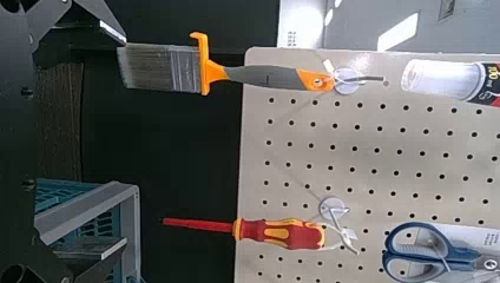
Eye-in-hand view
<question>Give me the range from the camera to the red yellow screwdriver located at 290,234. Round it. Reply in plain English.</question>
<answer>Looks like 0.28 m.</answer>
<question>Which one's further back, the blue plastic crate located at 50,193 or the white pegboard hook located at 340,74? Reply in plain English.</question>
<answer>My answer is the white pegboard hook.</answer>
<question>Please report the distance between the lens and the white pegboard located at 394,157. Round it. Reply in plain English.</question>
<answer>The depth is 0.34 m.</answer>
